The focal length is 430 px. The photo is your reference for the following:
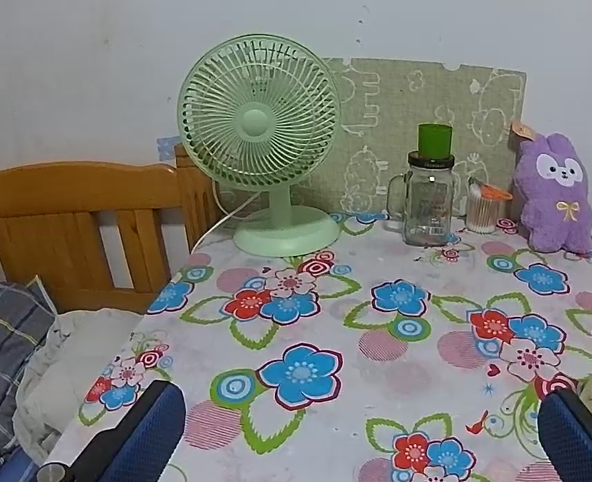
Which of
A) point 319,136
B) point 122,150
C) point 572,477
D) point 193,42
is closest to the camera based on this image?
point 572,477

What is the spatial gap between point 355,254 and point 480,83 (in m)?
0.381

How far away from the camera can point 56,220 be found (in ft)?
2.888

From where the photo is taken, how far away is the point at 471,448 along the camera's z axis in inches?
12.05

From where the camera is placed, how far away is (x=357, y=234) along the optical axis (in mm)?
719

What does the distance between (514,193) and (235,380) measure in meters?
0.615

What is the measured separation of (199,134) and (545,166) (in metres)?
0.556

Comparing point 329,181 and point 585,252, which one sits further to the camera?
point 329,181

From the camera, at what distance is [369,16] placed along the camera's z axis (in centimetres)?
65.6

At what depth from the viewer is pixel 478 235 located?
0.685 meters

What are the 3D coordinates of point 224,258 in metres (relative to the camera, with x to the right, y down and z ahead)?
(-0.112, 0.026, 0.660)

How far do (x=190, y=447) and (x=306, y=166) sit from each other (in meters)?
0.390

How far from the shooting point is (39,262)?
0.937 meters

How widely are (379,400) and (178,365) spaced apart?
0.214m

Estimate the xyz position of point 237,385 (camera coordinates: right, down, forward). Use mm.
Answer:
(-61, 142, 406)

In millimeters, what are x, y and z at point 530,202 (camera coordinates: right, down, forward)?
(391, -69, 637)

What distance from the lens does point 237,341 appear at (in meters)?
0.470

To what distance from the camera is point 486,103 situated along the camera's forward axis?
2.240 ft

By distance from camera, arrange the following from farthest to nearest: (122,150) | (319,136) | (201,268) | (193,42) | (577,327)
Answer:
(122,150)
(193,42)
(201,268)
(319,136)
(577,327)

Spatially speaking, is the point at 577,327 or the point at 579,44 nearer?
the point at 577,327

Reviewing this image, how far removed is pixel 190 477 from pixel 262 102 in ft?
1.392

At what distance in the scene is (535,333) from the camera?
1.419 feet

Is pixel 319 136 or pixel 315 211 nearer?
pixel 319 136
